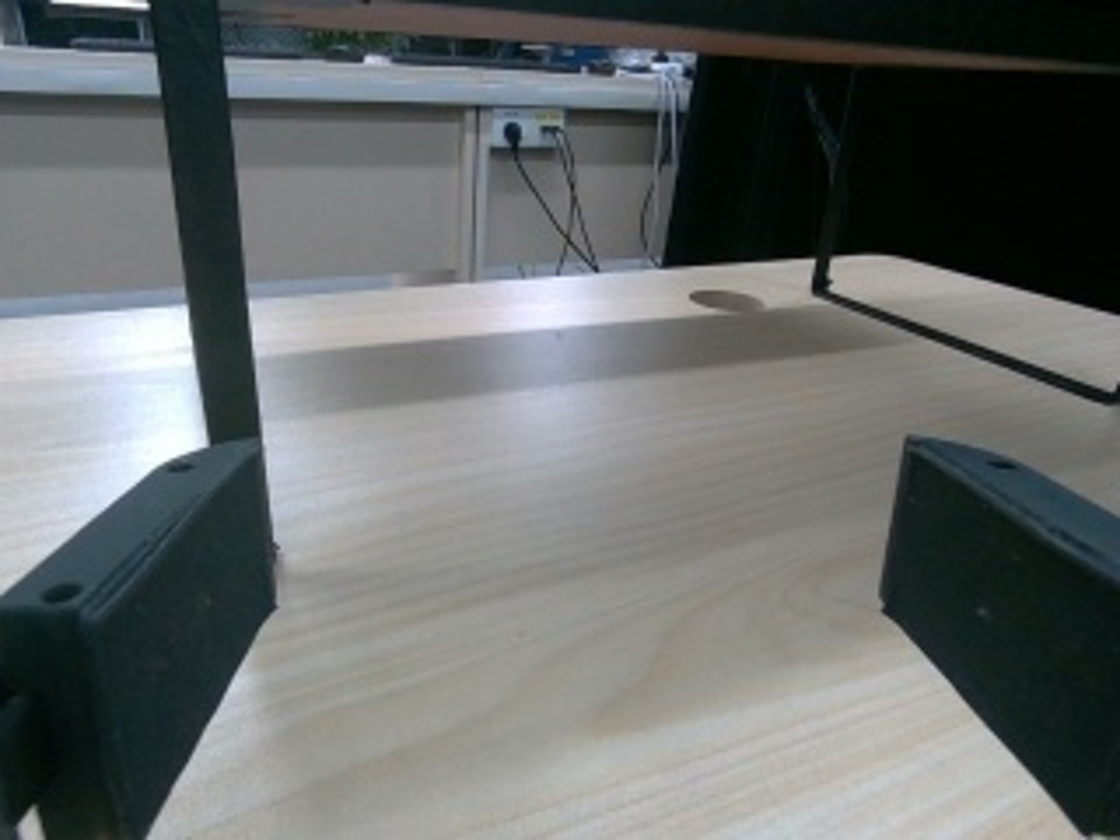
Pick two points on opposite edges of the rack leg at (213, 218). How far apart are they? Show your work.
Real size ≈ 1.4 cm
Endpoints: (178, 223), (240, 215)
Size in pixels = √((240 - 178)² + (223 - 215)²) = 63 px
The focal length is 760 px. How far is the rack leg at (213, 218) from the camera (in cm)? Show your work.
Distance = focal length · real size / size in pixels = 760 · 1.4 / 63 = 16.9 cm
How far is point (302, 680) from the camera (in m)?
0.17
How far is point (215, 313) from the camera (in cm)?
18.4
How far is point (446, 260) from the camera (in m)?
1.48
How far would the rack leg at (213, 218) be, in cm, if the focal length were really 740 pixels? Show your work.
Distance = focal length · real size / size in pixels = 740 · 1.4 / 63 = 16.4 cm
